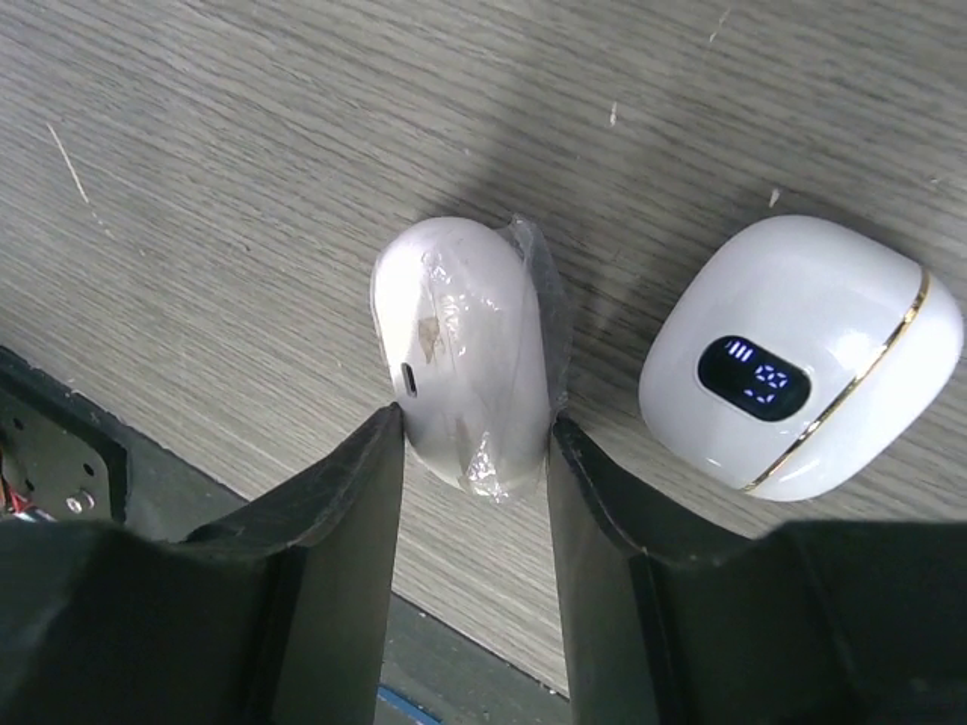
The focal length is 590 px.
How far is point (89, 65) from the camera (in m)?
0.161
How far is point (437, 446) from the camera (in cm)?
13.6
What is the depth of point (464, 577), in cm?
19.4
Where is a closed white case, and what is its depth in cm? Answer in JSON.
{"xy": [461, 348], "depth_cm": 12.4}
